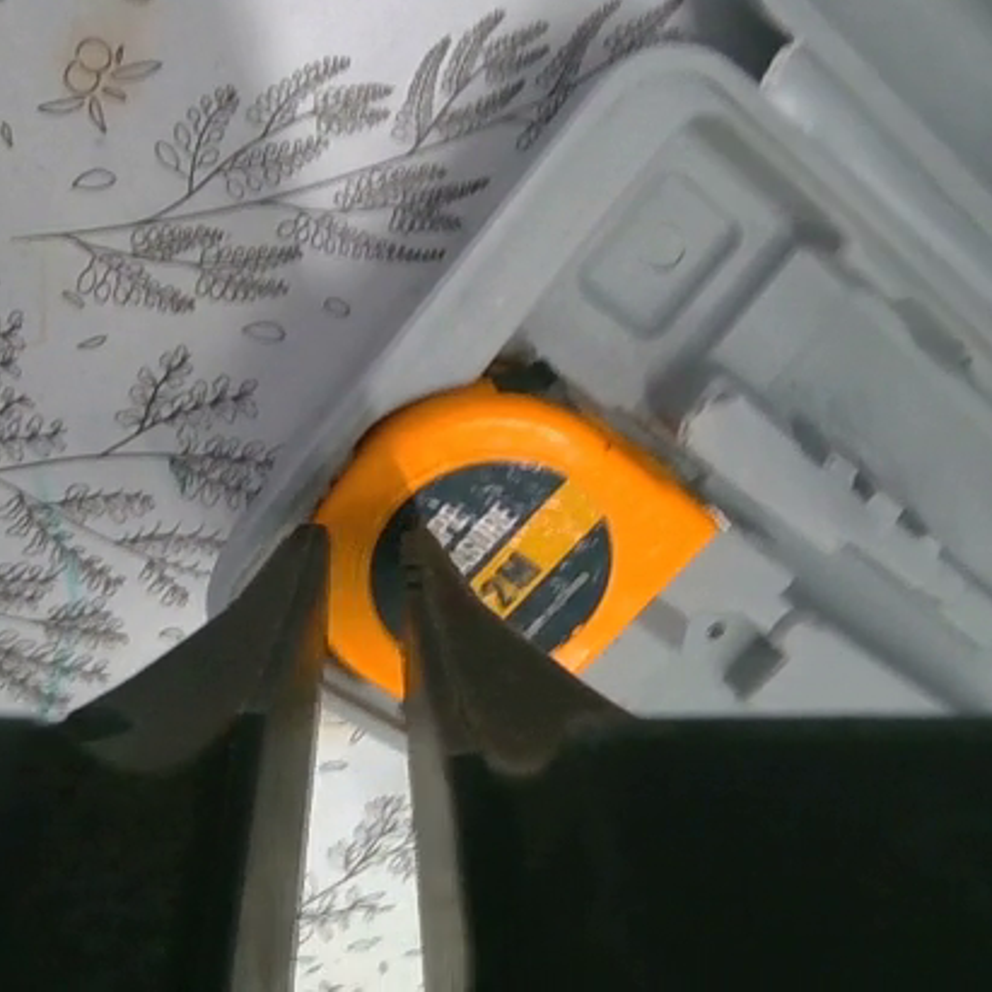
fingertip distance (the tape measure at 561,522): 3 centimeters
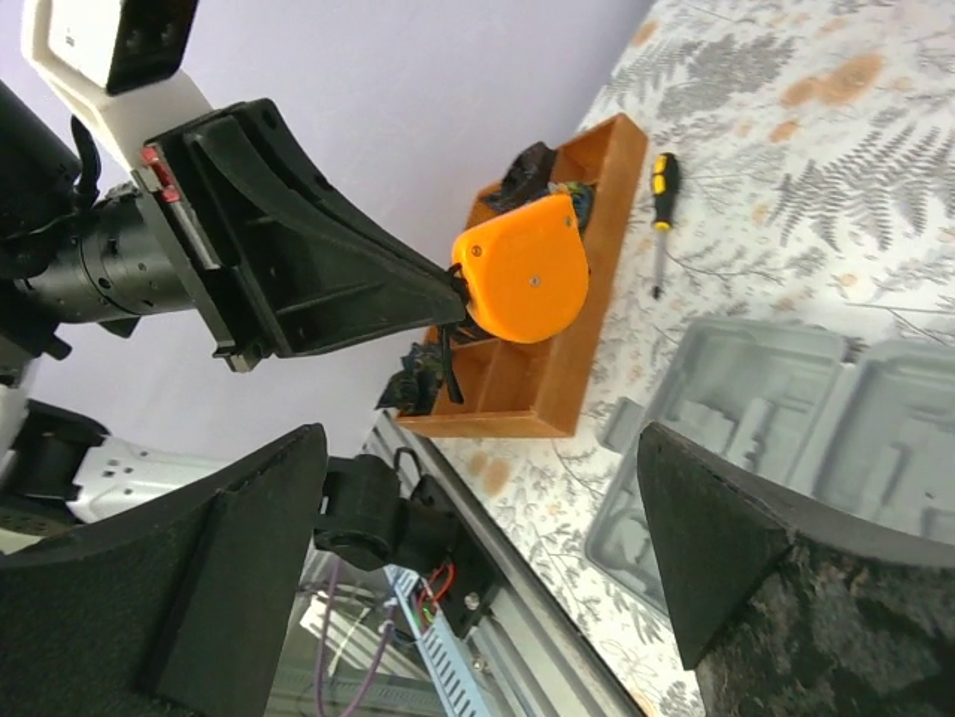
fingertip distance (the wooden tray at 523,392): 45 centimeters
